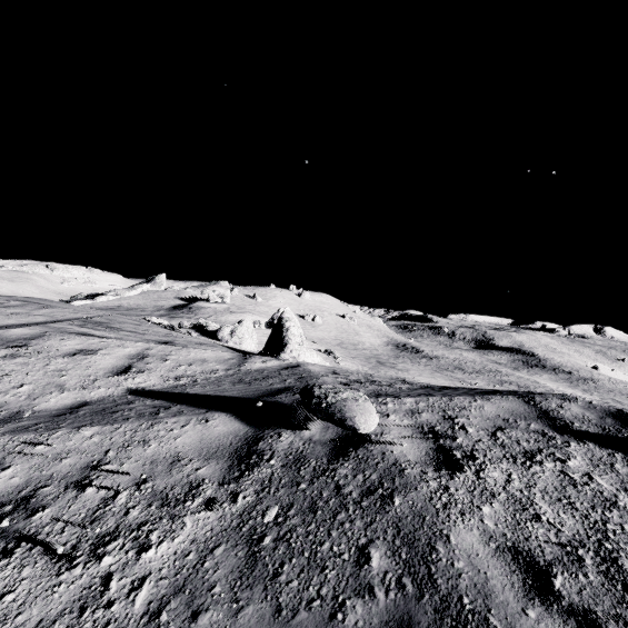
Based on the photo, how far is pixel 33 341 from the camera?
710cm

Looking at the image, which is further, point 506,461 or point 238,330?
point 238,330

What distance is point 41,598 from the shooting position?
250cm

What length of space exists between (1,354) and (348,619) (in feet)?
23.7

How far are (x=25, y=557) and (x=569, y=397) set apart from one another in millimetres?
7170

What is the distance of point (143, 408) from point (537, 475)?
4.92 meters

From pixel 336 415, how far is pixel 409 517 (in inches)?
51.7

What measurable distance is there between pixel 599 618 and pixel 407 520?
1238 mm

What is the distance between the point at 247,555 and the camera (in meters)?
2.76

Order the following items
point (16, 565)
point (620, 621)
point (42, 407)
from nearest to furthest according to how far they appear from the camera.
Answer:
point (620, 621), point (16, 565), point (42, 407)

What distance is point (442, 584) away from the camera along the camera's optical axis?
2.32m

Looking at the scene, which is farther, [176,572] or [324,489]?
[324,489]

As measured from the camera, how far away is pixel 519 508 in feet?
9.82

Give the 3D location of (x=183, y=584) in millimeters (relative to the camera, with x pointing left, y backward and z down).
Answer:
(933, -2591, 1960)

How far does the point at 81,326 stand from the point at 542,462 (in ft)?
34.6

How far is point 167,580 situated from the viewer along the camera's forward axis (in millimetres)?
2624

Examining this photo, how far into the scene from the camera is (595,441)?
4305 mm

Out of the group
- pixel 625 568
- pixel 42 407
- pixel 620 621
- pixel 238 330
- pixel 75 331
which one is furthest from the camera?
pixel 238 330

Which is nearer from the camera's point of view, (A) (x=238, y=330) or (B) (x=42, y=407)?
(B) (x=42, y=407)

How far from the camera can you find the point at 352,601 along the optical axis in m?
2.29

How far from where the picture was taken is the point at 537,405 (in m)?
5.37

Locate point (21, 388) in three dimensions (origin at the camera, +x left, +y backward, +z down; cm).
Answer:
(449, -561, 117)

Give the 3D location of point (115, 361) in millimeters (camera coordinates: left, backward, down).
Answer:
(3832, -6986, 958)
